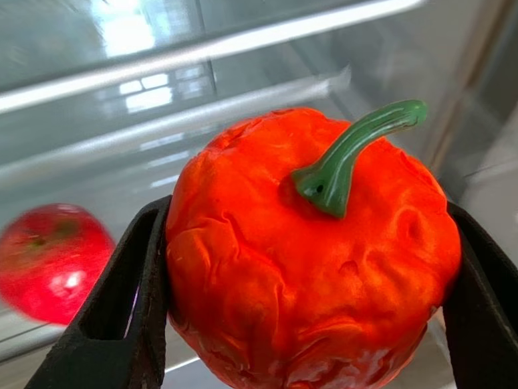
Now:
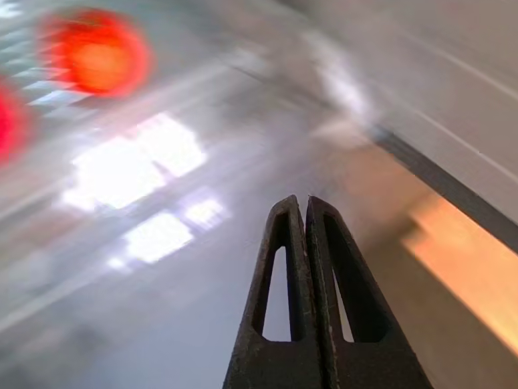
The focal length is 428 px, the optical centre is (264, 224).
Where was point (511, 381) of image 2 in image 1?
out of view
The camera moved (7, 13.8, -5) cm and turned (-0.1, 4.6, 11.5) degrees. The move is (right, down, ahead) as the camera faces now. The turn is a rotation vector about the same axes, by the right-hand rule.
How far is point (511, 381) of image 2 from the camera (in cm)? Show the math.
Same point in image 1: out of view, so can't triangulate
Depth by eye ≈ 103.4 cm
